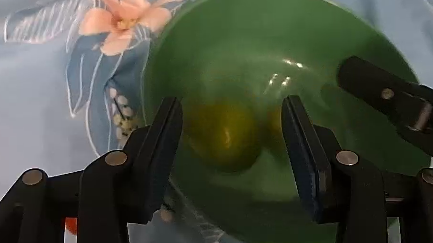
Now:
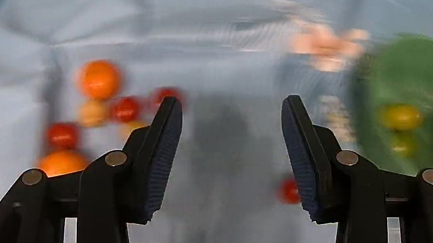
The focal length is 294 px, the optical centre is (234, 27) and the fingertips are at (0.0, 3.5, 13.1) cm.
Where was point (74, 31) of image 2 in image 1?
out of view
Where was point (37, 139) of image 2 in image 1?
out of view
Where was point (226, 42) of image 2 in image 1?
[10, 36]
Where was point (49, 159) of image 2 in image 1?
out of view
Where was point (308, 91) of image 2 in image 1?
[95, 84]
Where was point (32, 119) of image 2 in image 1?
out of view
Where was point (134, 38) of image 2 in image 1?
out of view
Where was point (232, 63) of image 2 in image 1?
[20, 60]
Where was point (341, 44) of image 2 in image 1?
[146, 13]
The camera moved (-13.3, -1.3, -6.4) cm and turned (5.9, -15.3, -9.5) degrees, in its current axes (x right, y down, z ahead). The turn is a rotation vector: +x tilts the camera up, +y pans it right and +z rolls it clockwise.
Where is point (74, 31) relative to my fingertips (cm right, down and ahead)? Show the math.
Match in image 1: out of view, so can't triangulate
Depth by eye ≈ 29.4 cm
Right of the camera ≈ -18.0 cm
Down from the camera ≈ 0.4 cm
Offset = (right, down, depth) - fingertips = (-18.0, 0.4, 29.4) - (0.0, 3.5, 13.1) = (-18.0, -3.1, 16.3) cm
Between the fingers? no
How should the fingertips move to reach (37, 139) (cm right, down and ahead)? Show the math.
Match in image 1: out of view, so can't triangulate
Depth by eye ≈ 19.6 cm
Right of the camera ≈ -16.8 cm
Down from the camera ≈ 9.5 cm
Offset = (right, down, depth) - fingertips = (-16.8, 9.5, 19.6) - (0.0, 3.5, 13.1) = (-16.8, 6.0, 6.5) cm
Between the fingers? no
